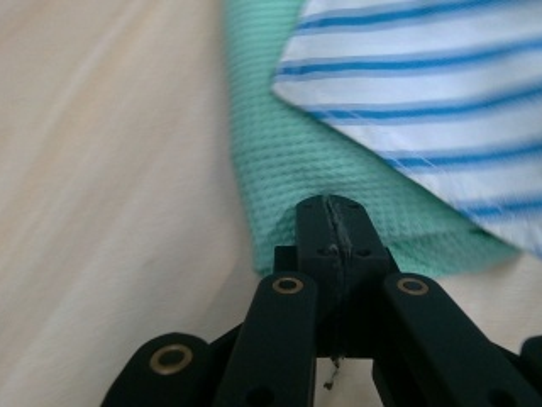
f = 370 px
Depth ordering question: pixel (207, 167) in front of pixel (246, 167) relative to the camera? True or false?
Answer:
False
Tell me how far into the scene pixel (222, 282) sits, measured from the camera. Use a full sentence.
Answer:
The depth at pixel (222, 282) is 0.113 meters.
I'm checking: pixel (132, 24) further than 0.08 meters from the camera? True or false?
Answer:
True
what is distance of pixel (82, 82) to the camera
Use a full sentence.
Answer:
Pixel (82, 82) sits 0.131 meters from the camera.
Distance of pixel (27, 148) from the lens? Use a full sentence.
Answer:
Seen from the camera, pixel (27, 148) lies at a depth of 0.126 meters.
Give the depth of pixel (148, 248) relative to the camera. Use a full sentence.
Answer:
The camera is separated from pixel (148, 248) by 0.116 meters.
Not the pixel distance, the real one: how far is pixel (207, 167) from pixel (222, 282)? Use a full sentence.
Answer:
The 3D distance between pixel (207, 167) and pixel (222, 282) comes to 0.037 meters.
